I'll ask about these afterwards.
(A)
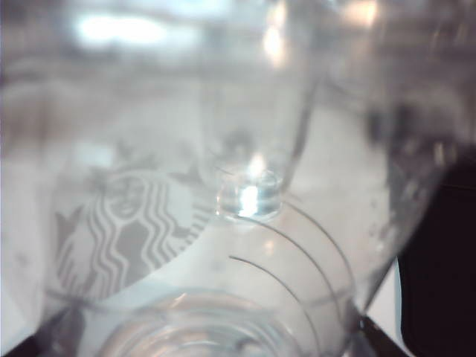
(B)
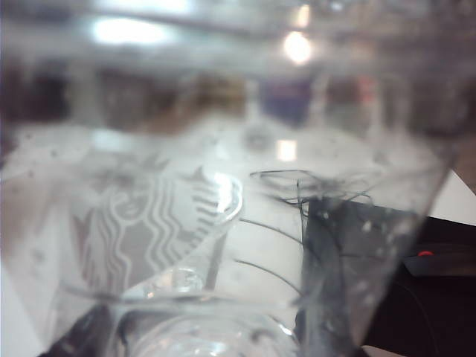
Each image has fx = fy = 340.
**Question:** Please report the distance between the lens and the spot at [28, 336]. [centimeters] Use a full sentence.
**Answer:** The distance between the camera and the spot at [28, 336] comes out to 25.7 centimeters.

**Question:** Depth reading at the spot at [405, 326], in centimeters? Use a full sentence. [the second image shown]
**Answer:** The spot at [405, 326] sits 30.5 centimeters from the camera.

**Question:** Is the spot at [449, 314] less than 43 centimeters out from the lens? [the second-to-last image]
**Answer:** Yes

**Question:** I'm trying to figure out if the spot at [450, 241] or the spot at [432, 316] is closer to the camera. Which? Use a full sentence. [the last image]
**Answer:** Between the spot at [450, 241] and the spot at [432, 316], the one closer to the camera is the spot at [432, 316].

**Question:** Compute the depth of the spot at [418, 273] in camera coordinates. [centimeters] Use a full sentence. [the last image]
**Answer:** The estimated depth of the spot at [418, 273] from the camera is 37.0 centimeters.

